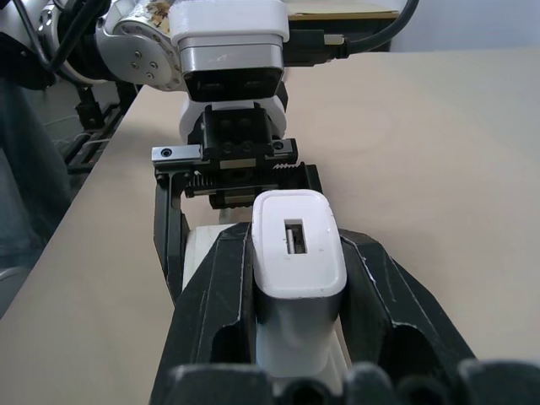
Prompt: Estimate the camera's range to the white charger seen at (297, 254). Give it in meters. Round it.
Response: approximately 0.08 meters

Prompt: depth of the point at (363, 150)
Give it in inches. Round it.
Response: approximately 12 inches

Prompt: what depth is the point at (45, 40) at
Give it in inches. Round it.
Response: approximately 9 inches

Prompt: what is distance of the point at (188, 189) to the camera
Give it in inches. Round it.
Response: approximately 7 inches

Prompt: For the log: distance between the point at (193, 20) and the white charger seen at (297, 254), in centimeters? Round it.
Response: approximately 9 centimeters

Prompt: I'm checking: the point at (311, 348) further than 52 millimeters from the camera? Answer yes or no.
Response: yes

